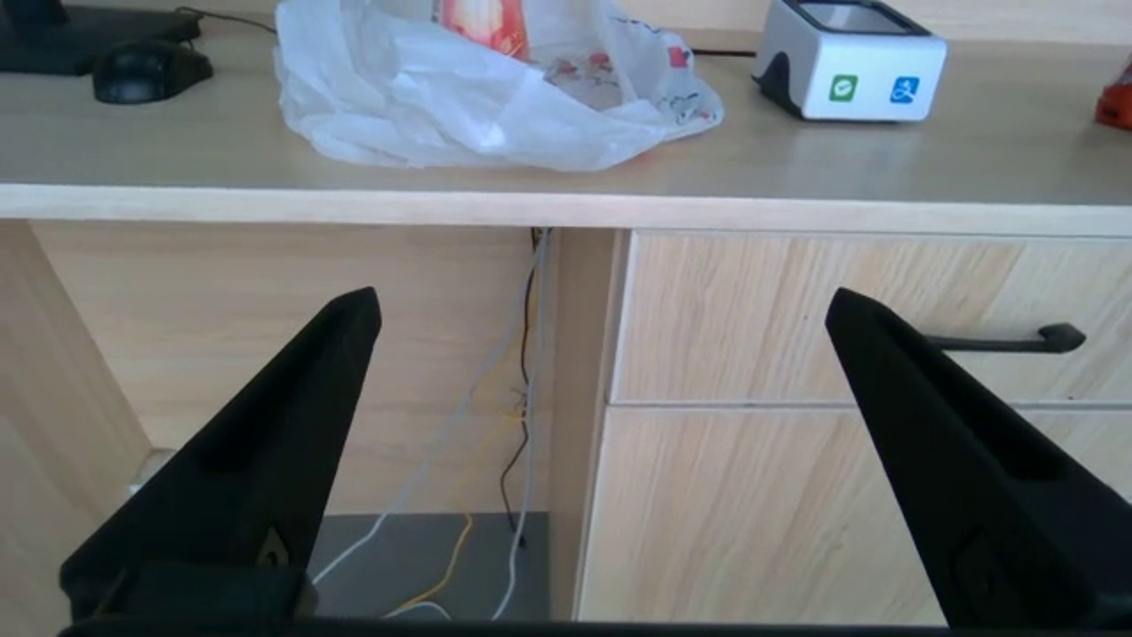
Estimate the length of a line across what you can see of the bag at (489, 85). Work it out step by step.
Real span ≈ 28.6 cm
Edges: (282, 85), (706, 85)
Span in pixels = 706 - 282 = 424 px
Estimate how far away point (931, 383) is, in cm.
10.0
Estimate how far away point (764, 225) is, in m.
0.313
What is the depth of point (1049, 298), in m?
0.357
